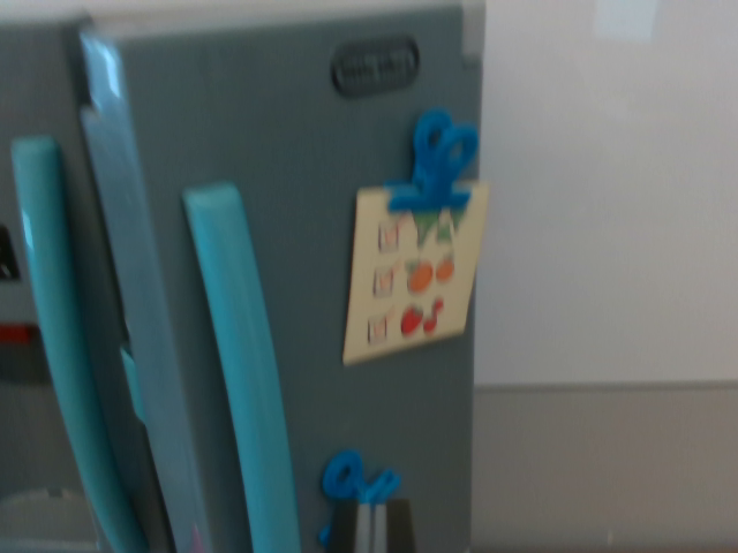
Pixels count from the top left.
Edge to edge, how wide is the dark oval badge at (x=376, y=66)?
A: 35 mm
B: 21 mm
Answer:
B
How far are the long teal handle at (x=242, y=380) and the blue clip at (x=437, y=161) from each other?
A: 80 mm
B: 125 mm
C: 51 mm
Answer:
B
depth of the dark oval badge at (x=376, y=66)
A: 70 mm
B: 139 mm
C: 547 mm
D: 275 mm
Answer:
D
